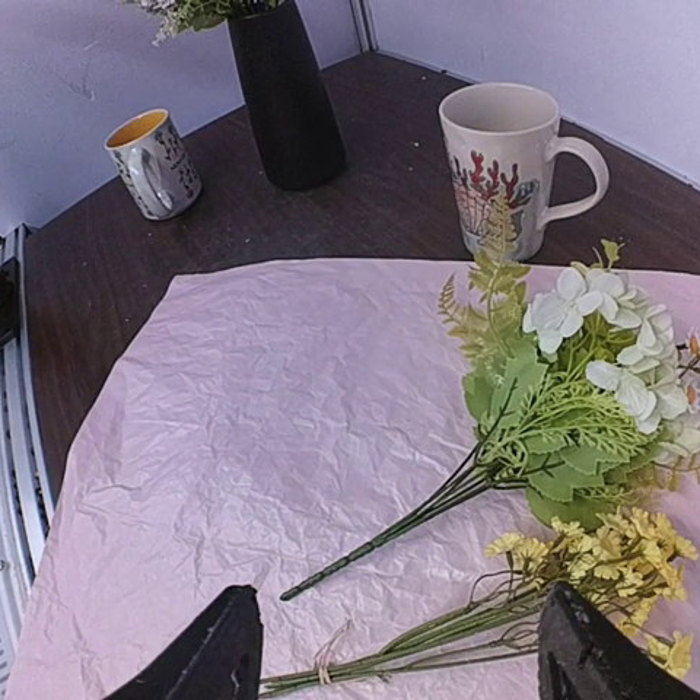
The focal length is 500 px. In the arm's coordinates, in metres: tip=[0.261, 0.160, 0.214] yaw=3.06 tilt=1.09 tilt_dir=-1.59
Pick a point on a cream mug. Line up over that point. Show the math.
Cream mug: pixel (503, 142)
Spot straight below the gripper: (440, 657)
Offset right in the picture ~ 0.072 m
Offset up in the picture ~ 0.295 m
Picture right, in the arm's axes = (cos(yaw), sin(yaw)) = (cos(3.06), sin(3.06)) = (-0.997, 0.082)
Picture up, in the arm's axes = (-sin(yaw), cos(yaw)) = (-0.082, -0.997)
Move = offset right * picture right + offset up * picture up = 0.072 * (-0.997, 0.082) + 0.295 * (-0.082, -0.997) = (-0.096, -0.288) m
New position = tip + move = (0.261, 0.160) + (-0.096, -0.288) = (0.165, -0.128) m
Distance to move = sqrt((-0.096)**2 + (-0.288)**2) = 0.304 m
Lined up to begin with (within 0.02 m)? 0.304 >= 0.02, so no
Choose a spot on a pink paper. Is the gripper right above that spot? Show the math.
Pink paper: pixel (280, 414)
Spot straight below the gripper: (440, 657)
Offset right in the picture ~ -0.111 m
Offset up in the picture ~ 0.175 m
Picture right, in the arm's axes = (cos(yaw), sin(yaw)) = (cos(3.06), sin(3.06)) = (-0.997, 0.082)
Picture up, in the arm's axes = (-sin(yaw), cos(yaw)) = (-0.082, -0.997)
Move = offset right * picture right + offset up * picture up = -0.111 * (-0.997, 0.082) + 0.175 * (-0.082, -0.997) = (0.096, -0.184) m
New position = tip + move = (0.261, 0.160) + (0.096, -0.184) = (0.357, -0.024) m
Distance to move = sqrt(0.096**2 + (-0.184)**2) = 0.208 m
Lined up (within 0.02 m)? 0.208 >= 0.02, so no
